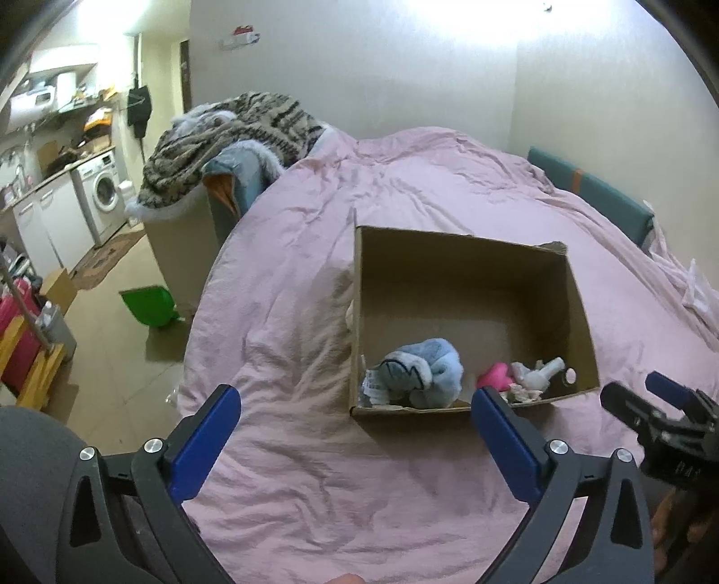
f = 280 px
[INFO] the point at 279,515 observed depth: 19.8 centimeters.
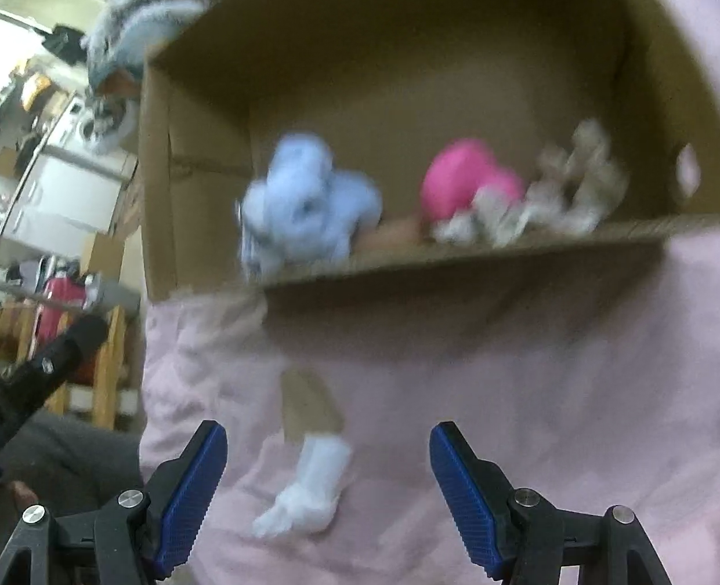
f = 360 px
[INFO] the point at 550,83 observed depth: 16.1 centimeters.
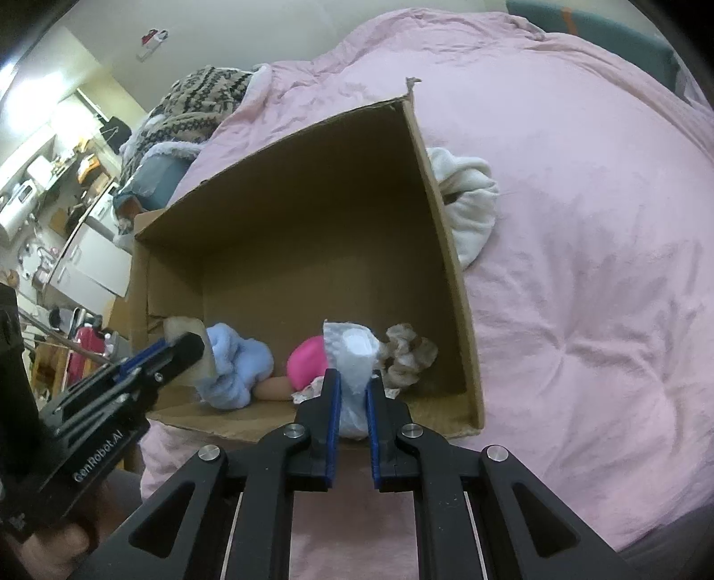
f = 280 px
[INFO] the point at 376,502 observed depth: 16.5 centimeters.
